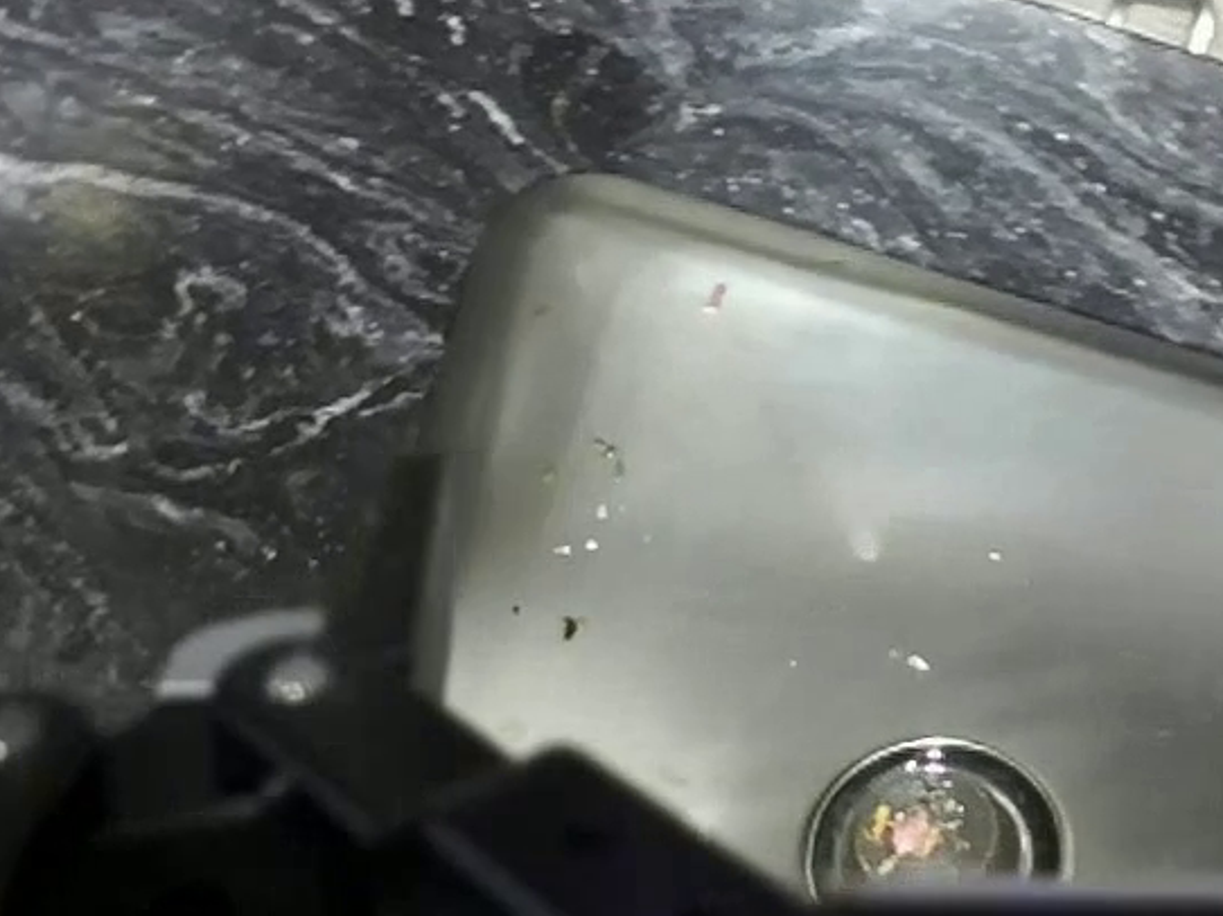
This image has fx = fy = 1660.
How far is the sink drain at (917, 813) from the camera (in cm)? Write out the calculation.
Actual size ≈ 10.3 cm
Endpoints: (809, 823), (1049, 801)
Size in the image = √((1049 - 809)² + (823 - 801)²) = 241 px
Distance = focal length · actual size / size in the image = 1660 · 10.3 / 241 = 70.9 cm
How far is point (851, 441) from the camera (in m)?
0.669
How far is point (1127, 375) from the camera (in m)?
0.651
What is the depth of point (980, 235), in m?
0.498
